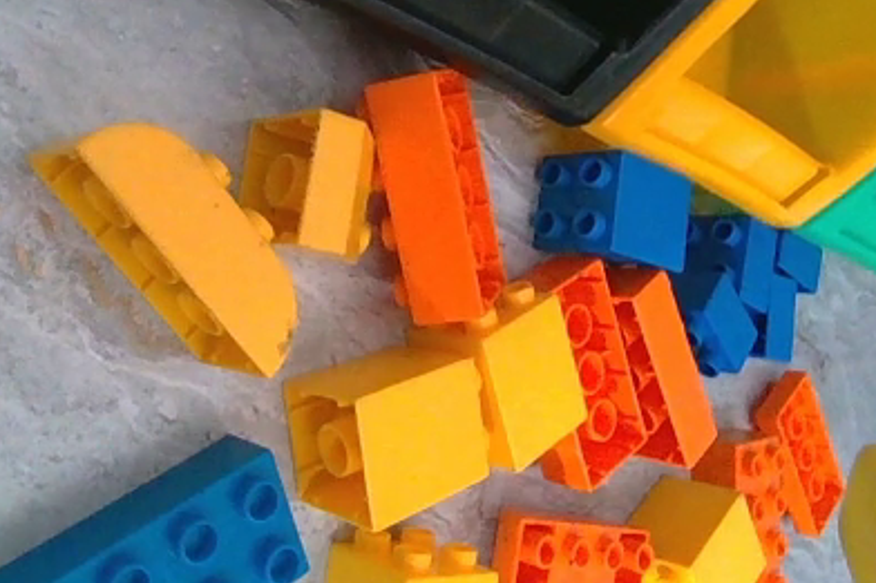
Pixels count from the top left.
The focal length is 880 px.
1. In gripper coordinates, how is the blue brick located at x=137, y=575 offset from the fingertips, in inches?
Measured from the fingertips in gripper coordinates, the blue brick located at x=137, y=575 lies 2.1 in left, 3.1 in down and 2.1 in forward.
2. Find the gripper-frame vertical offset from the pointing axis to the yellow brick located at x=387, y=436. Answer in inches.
The up/down move of the end effector in its own frame that lines it up with the yellow brick located at x=387, y=436 is 2.9 in down.
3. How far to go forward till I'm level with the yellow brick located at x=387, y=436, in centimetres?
Moving straight along its axis, the tool tip reaches the level of the yellow brick located at x=387, y=436 after 8.8 cm.
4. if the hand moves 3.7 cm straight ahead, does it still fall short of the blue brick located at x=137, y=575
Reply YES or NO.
YES
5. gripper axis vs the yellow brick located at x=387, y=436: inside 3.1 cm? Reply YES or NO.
NO
